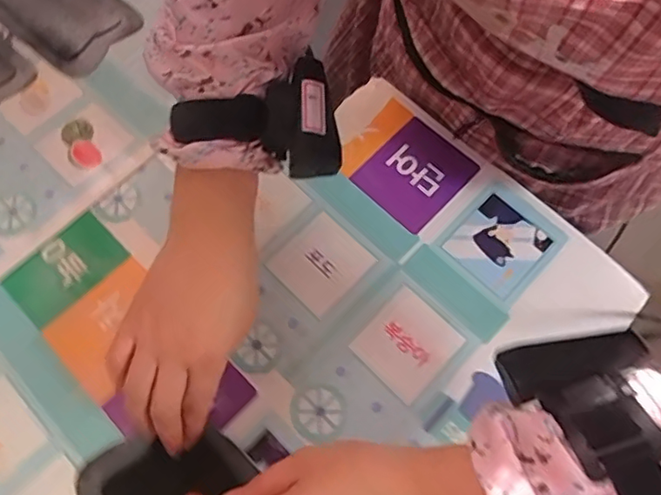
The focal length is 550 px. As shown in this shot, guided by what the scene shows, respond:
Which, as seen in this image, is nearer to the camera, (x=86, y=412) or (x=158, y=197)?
(x=86, y=412)

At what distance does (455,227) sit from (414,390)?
0.435 feet

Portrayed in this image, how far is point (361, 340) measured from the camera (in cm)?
42.4

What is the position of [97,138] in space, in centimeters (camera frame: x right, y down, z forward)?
(-19.9, -9.3, 44.5)

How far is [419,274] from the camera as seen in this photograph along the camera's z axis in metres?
0.445

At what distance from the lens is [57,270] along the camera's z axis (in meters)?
0.404

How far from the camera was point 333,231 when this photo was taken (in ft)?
1.472

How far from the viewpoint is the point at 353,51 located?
0.612m

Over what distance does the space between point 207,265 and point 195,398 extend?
3.33 inches

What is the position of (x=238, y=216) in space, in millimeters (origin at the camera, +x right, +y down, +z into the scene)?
(-58, -20, 338)

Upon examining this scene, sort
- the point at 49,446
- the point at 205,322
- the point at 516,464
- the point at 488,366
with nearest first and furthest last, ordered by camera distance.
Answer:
the point at 516,464, the point at 205,322, the point at 49,446, the point at 488,366

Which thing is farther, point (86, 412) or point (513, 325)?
point (513, 325)

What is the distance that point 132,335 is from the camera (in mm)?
334

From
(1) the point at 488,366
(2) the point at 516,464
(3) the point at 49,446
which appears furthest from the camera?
(1) the point at 488,366

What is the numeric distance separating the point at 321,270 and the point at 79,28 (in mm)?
317

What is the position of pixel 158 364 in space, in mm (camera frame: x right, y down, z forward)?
(-106, 70, 332)

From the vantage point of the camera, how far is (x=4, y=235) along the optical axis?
0.405m

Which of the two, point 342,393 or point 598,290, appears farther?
point 598,290

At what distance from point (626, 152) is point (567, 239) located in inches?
3.29

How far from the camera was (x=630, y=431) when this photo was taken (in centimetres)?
27.8

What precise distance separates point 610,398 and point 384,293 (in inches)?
6.85

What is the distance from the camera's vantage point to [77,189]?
42.5cm

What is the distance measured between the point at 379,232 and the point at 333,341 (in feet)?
0.315
